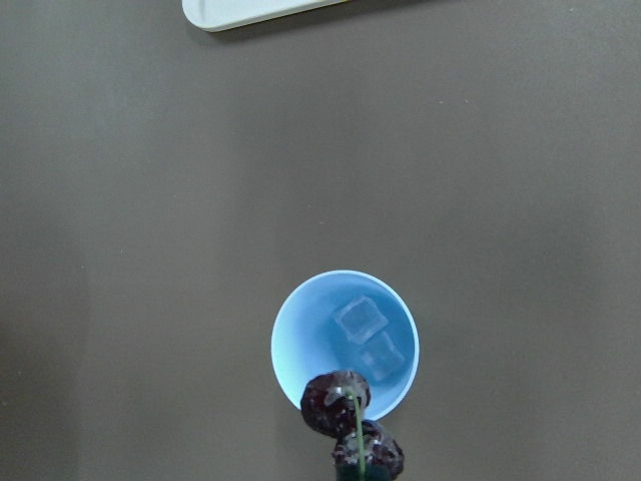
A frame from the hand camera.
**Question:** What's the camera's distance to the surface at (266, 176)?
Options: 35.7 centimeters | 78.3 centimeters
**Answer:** 35.7 centimeters

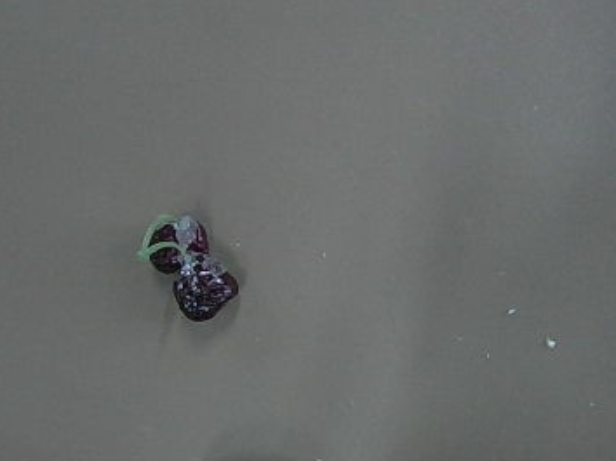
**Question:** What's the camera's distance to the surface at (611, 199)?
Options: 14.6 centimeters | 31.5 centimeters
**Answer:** 31.5 centimeters

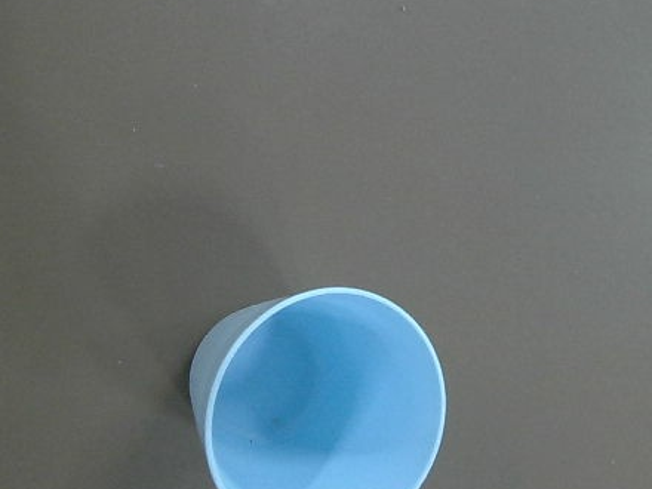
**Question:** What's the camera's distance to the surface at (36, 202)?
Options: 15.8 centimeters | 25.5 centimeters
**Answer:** 25.5 centimeters

